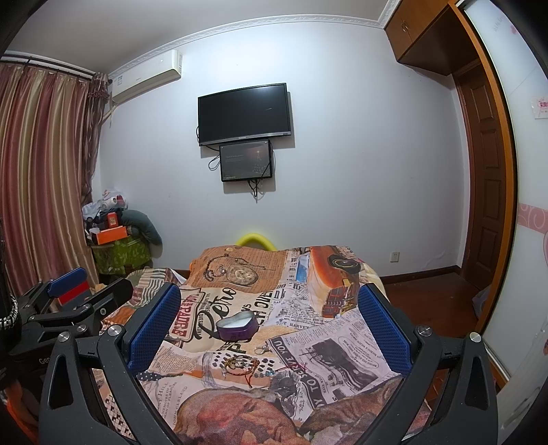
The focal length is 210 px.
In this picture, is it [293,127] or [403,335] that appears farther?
[293,127]

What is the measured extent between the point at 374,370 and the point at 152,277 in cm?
126.8

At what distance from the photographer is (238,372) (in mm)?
318

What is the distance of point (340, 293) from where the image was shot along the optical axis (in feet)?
2.306

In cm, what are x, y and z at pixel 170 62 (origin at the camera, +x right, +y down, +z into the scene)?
(-87.8, -148.8, 133.1)

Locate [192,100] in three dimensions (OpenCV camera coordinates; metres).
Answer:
(-0.651, -1.104, 1.536)

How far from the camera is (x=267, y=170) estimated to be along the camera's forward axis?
152.0 cm

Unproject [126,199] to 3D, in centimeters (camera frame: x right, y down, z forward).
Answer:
(-142.0, -27.1, 179.7)

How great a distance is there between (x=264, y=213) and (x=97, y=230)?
4.763 feet

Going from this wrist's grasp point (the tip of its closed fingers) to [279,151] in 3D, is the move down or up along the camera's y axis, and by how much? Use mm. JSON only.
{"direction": "up", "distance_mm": 610}

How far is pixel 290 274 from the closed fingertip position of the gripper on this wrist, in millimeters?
792

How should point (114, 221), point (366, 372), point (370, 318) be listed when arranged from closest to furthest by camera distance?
point (370, 318), point (366, 372), point (114, 221)

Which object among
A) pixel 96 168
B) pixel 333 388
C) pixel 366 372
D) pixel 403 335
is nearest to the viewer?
pixel 403 335

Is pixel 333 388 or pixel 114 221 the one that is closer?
pixel 333 388

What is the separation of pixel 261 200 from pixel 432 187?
1.521 meters

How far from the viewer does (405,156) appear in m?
1.414

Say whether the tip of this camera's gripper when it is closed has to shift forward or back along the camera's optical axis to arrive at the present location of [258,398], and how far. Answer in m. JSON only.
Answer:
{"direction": "forward", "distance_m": 0.107}

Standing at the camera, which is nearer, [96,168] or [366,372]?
[366,372]

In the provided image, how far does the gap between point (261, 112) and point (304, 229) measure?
97.0 centimetres

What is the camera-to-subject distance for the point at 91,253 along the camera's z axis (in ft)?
4.705

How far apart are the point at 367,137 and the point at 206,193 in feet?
4.561

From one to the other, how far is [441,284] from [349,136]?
63.16 inches

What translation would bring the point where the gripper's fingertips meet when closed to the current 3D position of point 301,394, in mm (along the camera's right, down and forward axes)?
(54, 229, 124)

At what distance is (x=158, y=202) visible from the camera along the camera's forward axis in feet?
5.776

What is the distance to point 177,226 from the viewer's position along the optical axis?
1784mm

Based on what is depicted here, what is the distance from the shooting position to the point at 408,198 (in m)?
1.486

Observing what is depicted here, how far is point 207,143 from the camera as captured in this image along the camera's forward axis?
5.022 feet
